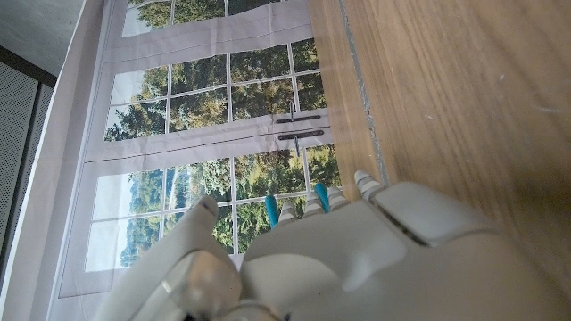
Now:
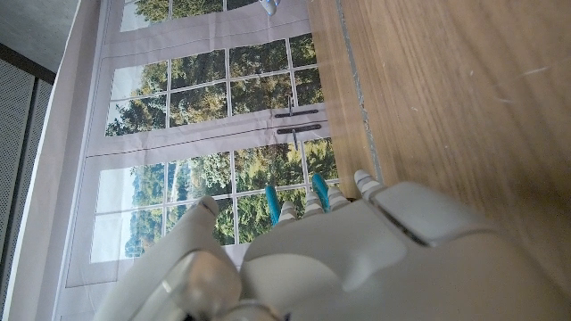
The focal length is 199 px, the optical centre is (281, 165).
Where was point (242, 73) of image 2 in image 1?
[243, 78]
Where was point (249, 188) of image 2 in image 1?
[249, 196]
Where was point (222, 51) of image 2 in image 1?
[223, 56]
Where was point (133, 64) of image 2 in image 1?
[134, 69]
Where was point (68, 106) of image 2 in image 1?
[67, 111]
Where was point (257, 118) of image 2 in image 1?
[258, 123]
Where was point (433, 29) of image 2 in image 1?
[452, 29]
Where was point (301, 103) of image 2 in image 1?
[303, 109]
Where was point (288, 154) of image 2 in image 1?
[290, 161]
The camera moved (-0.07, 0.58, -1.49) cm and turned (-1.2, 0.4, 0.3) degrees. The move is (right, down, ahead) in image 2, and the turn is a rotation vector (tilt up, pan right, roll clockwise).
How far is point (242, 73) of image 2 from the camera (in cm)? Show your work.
Match in image 1: (243, 78)
Lens distortion: small, but non-square pixels can throw off triangulation
Depth by eye ≈ 62.3 cm
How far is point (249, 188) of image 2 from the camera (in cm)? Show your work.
Match in image 1: (249, 196)
Lens distortion: small
With the camera's turn undone = (249, 196) rotated by (1.2, -0.4, -0.3) degrees = (248, 192)
Parallax in y = 192 - 188 = 4 px, too small to triangulate
Depth by eye ≈ 53.7 cm
